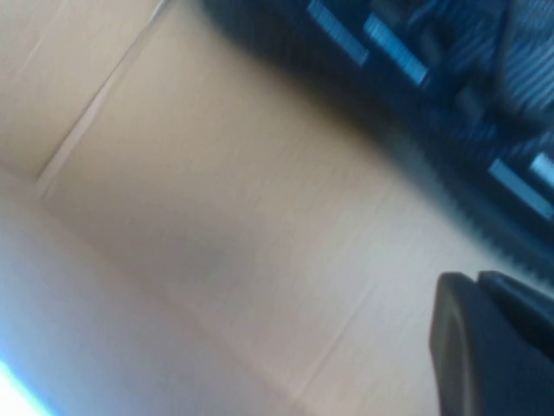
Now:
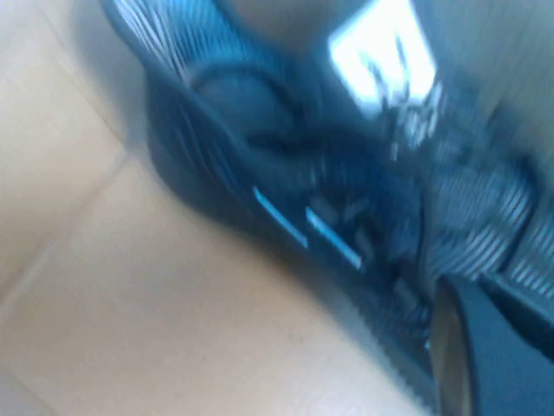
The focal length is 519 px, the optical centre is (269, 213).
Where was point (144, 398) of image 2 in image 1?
[214, 233]
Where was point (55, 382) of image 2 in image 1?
[131, 226]
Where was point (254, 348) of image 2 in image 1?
[315, 182]
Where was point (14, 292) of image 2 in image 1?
[80, 148]
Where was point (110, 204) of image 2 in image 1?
[159, 54]
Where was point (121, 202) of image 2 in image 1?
[170, 51]
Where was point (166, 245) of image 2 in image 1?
[219, 91]
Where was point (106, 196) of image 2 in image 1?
[155, 47]
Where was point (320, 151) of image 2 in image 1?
out of view
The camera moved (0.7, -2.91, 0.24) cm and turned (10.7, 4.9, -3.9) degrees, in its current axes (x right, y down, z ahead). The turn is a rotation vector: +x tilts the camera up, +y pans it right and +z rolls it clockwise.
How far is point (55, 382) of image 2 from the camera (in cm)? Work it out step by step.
Same point in image 1: (131, 226)
Lens distortion: small
With the camera's turn undone = (131, 226) rotated by (-10.7, -4.9, 3.9) degrees = (75, 315)
Shift in y = 315 - 382 = -67 px
Pixels from centre = 315 - 213 = 102 px
Depth = (focal length × move down - pixels from centre × move ahead) / shift = (519 × (-2.91) - 102 × 0.24) / (-67) = (-1510.29 - 24.48) / (-67) = -1534.77 / (-67) = 22.9 cm
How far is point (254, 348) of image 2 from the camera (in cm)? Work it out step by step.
Same point in image 1: (315, 182)
Lens distortion: small
With the camera's turn undone = (315, 182) rotated by (-10.7, -4.9, 3.9) degrees = (269, 281)
Shift in y = 281 - 348 = -67 px
Pixels from centre = 281 - 213 = 68 px
Depth = (focal length × move down - pixels from centre × move ahead) / shift = (519 × (-2.91) - 68 × 0.24) / (-67) = (-1510.29 - 16.32) / (-67) = -1526.61 / (-67) = 22.8 cm
